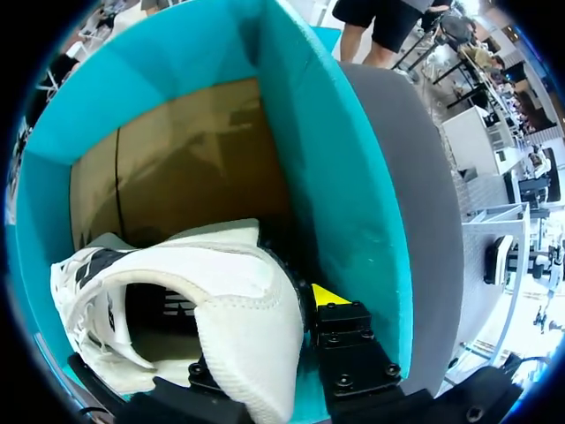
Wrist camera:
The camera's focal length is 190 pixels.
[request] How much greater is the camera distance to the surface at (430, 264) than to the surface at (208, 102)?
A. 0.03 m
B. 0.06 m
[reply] B. 0.06 m
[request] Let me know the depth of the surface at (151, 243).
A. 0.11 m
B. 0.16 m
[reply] B. 0.16 m
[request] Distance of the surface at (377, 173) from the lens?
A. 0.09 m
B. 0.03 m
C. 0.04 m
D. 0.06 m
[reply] D. 0.06 m
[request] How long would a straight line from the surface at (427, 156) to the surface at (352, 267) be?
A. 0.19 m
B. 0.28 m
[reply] B. 0.28 m
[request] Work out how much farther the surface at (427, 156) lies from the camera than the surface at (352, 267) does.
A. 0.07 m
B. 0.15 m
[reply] B. 0.15 m
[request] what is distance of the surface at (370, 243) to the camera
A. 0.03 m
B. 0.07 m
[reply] B. 0.07 m
